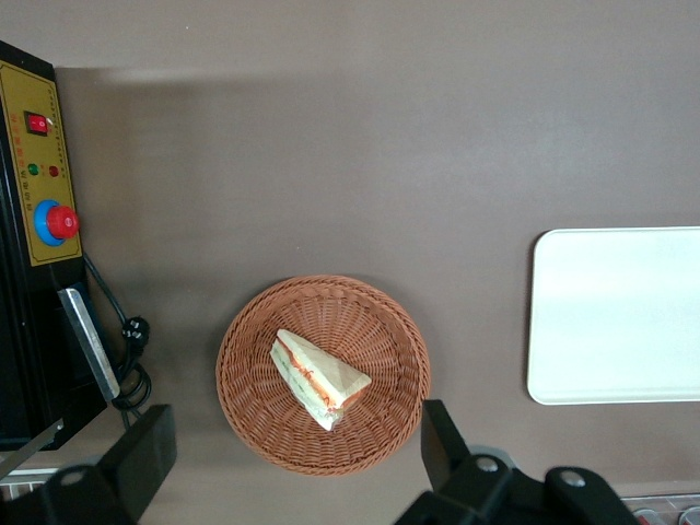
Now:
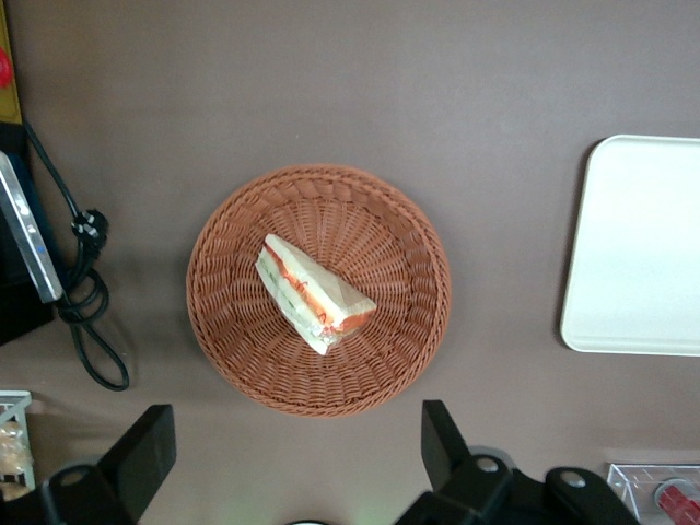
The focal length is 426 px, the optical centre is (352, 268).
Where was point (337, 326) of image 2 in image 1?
[338, 407]
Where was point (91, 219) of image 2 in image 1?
[136, 325]
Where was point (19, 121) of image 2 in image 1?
[79, 254]
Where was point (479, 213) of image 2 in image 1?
[450, 297]
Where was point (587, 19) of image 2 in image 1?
[520, 143]
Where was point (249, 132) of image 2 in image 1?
[259, 248]
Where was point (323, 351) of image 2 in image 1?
[328, 427]
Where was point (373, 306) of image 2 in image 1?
[368, 381]
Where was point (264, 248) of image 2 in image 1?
[276, 340]
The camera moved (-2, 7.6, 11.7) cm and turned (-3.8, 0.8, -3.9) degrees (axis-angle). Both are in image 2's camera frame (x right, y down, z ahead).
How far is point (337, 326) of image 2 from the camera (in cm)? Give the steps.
Same point in image 1: (338, 407)
Lens distortion: small
With the camera's turn undone = (338, 407) rotated by (3.8, -0.8, 3.9) degrees = (324, 375)
Disparity in y = 375 - 326 = 49 px
Pixels from centre = 375 - 268 = 107 px
Depth = (focal length * move down - pixels from centre * move ahead) / disparity = (426 * 7.6 - 107 * 11.7) / 49 = (3237.6 - 1251.9) / 49 = 1985.7 / 49 = 40.5 cm
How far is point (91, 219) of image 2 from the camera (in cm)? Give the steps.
Same point in image 1: (136, 325)
Lens distortion: small
With the camera's turn undone = (136, 325) rotated by (3.8, -0.8, 3.9) degrees = (127, 282)
Disparity in y = 282 - 219 = 63 px
Pixels from centre = 282 - 268 = 14 px
Depth = (focal length * move down - pixels from centre * move ahead) / disparity = (426 * 7.6 - 14 * 11.7) / 63 = (3237.6 - 163.8) / 63 = 3073.8 / 63 = 48.8 cm
